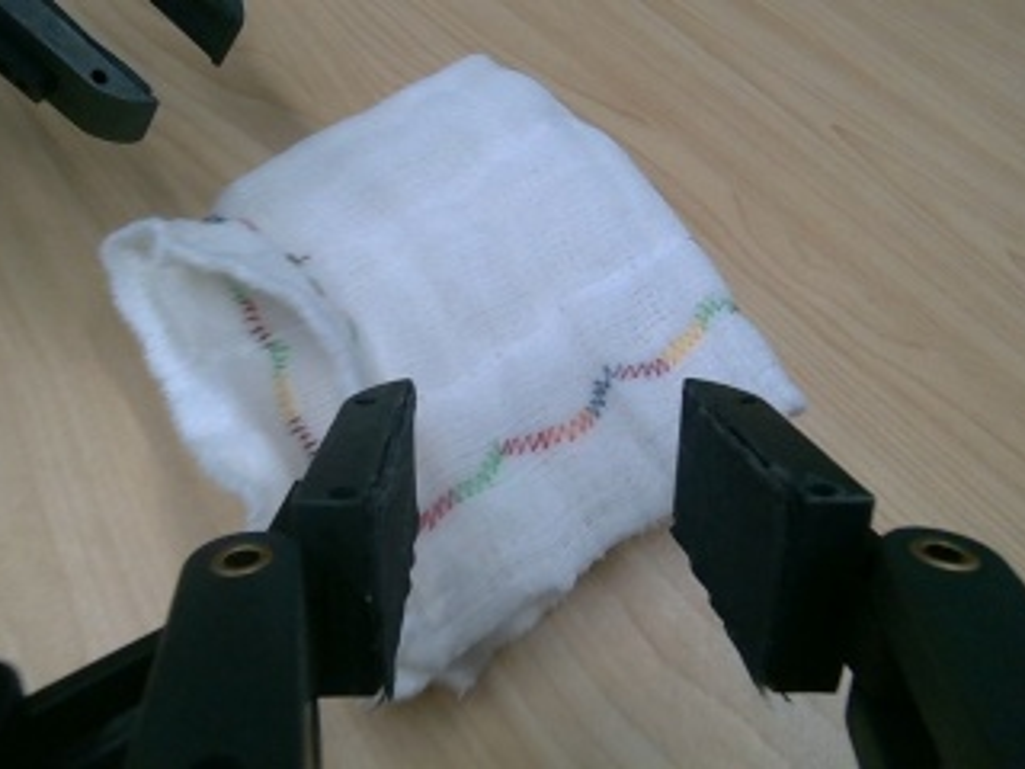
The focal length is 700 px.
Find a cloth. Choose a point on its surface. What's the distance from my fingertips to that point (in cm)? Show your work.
Where the fingertips would meet: at (543, 437), depth: about 11.2 cm
Cloth: at (485, 270), depth: about 17.3 cm
Ahead = object depth - fingertip depth = 17.3 - 11.2 = 6.1 cm
Right of the fingertips: about -0.9 cm
Down from the fingertips: about -3.7 cm
Distance = sqrt(ahead^2 + right^2 + down^2) = sqrt(6.1^2 + (-0.9)^2 + (-3.7)^2) = 7.2 cm
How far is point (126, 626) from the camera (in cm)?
15.1
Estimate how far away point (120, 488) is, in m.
0.168
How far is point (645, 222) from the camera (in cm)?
17.5
